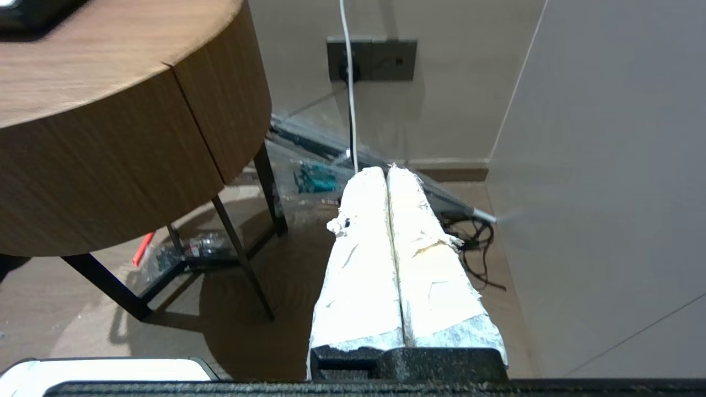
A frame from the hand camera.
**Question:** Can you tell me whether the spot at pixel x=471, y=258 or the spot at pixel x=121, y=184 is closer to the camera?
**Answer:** The spot at pixel x=121, y=184.

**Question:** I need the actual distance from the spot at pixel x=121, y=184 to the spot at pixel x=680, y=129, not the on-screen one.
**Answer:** ~54.0 centimetres.

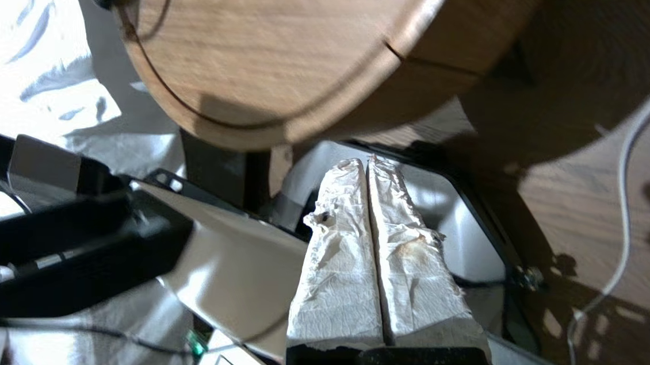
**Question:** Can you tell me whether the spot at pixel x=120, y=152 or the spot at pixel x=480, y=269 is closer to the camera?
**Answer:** The spot at pixel x=480, y=269.

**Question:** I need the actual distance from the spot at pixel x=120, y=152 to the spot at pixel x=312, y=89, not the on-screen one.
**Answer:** ~66.0 centimetres.

